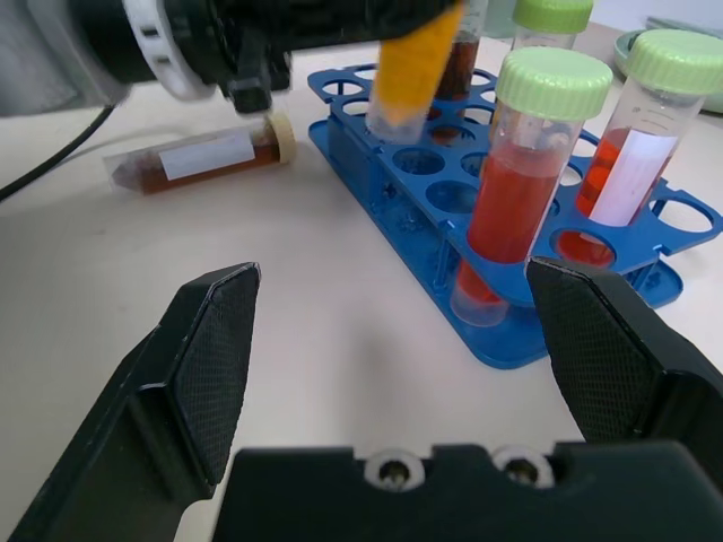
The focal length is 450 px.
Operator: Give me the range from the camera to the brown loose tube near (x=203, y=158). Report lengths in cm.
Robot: 27.3 cm
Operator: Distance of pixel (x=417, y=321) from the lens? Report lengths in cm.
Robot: 21.2 cm
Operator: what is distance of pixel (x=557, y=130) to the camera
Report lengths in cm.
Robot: 14.1 cm
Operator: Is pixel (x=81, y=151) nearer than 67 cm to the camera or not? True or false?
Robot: true
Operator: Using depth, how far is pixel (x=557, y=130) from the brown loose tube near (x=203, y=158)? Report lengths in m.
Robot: 0.208 m
